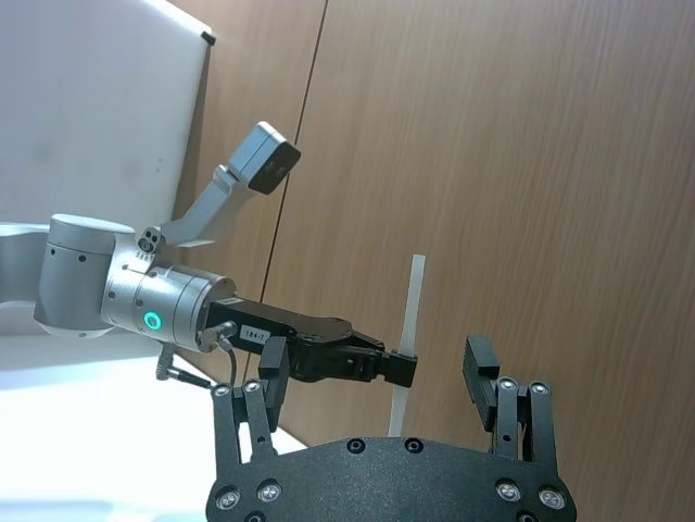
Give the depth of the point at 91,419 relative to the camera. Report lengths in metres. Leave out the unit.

0.592

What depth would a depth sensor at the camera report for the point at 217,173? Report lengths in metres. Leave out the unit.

0.292

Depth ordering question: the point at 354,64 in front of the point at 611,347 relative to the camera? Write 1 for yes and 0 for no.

0

